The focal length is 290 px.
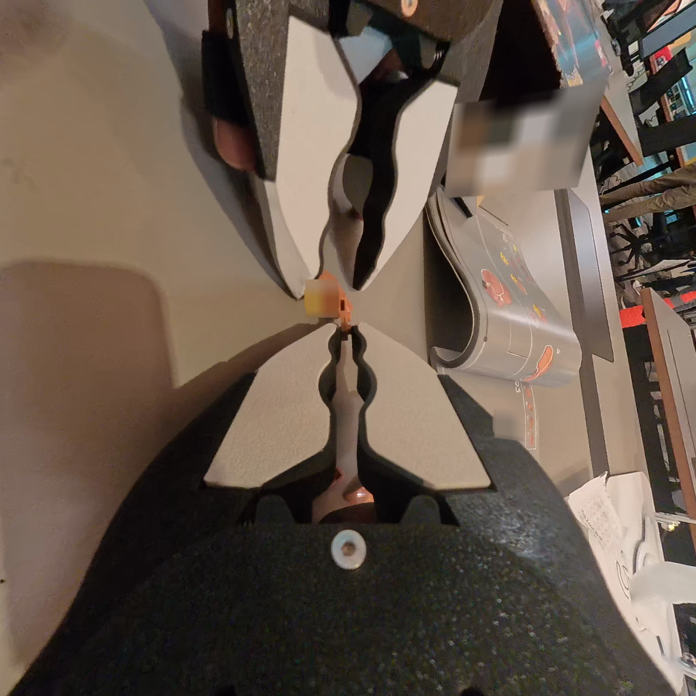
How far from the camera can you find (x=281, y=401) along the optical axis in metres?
0.08

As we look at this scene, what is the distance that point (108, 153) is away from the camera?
11.5cm

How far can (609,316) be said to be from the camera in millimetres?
435

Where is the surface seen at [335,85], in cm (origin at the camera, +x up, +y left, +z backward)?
(8.4, 0.4, -9.3)

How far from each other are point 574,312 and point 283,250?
1.259ft

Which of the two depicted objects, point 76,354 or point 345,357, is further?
point 345,357

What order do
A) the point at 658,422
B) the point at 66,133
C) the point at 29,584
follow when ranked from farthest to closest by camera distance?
the point at 658,422, the point at 66,133, the point at 29,584

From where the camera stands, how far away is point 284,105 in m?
0.09

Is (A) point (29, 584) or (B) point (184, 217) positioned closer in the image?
(A) point (29, 584)

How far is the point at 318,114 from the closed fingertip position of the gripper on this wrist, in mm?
83

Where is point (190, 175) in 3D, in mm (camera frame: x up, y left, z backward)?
(77, 70, -131)

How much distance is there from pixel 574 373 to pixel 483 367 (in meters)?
0.10

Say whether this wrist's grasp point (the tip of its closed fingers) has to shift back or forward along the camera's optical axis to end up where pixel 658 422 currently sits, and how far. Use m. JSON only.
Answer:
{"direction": "forward", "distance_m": 1.137}

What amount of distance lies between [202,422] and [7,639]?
3.22 inches

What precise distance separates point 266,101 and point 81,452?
4.91 inches

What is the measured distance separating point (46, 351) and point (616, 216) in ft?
13.92

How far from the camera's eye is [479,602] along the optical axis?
0.144 ft

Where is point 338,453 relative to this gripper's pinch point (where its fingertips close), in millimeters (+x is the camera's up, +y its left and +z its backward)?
(-63, 5, -3)

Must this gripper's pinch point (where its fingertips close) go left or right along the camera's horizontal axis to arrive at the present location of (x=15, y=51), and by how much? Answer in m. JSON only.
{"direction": "left", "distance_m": 0.118}

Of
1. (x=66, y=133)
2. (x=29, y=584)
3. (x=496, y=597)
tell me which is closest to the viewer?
(x=496, y=597)

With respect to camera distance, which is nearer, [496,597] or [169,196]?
[496,597]

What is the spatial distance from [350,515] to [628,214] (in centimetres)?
418.3

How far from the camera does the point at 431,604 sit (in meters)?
0.04

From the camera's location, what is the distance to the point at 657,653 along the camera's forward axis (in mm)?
305

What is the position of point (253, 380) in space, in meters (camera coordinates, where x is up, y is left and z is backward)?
(-0.010, 0.030, -0.092)

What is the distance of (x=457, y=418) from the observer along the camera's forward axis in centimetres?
8.0

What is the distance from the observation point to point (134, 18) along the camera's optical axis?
0.424 ft
